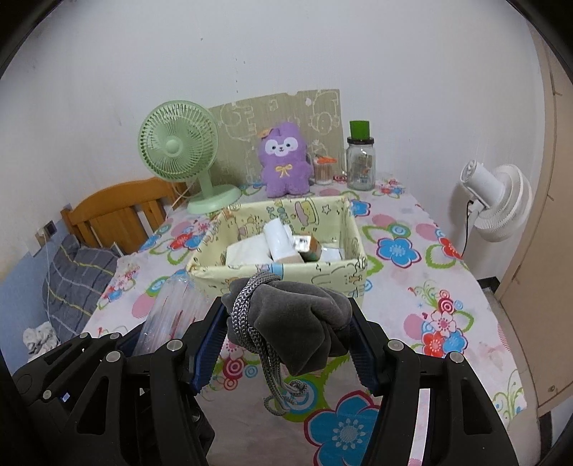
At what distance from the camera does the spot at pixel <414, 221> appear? roughly 0.406m
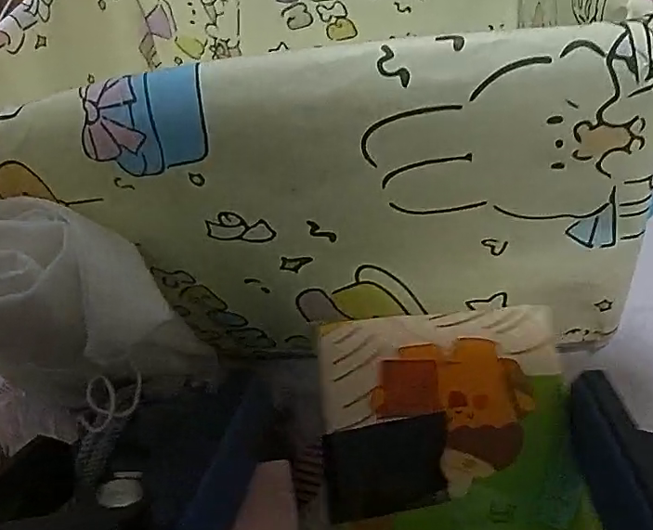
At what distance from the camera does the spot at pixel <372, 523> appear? roughly 0.098m
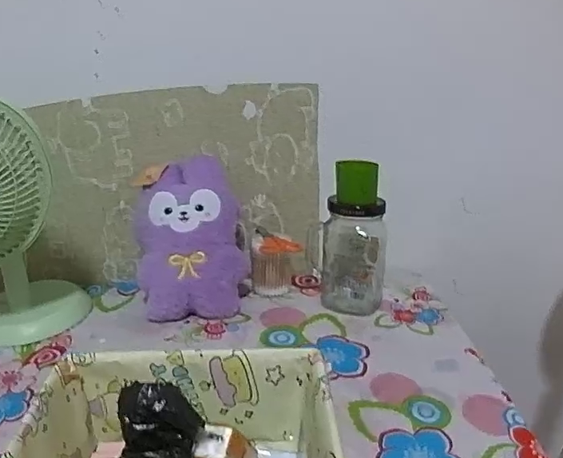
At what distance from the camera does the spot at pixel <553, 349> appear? roughly 0.827m
